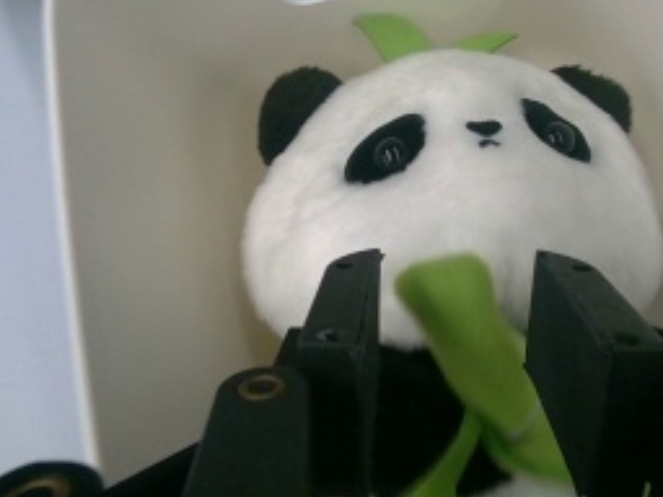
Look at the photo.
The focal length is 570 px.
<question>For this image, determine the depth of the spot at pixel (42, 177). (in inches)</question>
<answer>The spot at pixel (42, 177) sits about 12.5 in away.</answer>
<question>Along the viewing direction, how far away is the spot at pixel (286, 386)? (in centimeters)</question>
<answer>7.0 cm, roughly.</answer>
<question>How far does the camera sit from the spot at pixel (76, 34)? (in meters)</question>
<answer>It's about 0.159 m away.</answer>
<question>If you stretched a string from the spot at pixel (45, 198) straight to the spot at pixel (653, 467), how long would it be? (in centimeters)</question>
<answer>Best guess: 31.5 cm.</answer>
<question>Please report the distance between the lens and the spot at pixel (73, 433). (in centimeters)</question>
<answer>Around 28.4 cm.</answer>
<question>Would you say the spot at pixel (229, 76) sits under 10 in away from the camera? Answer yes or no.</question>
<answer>yes</answer>
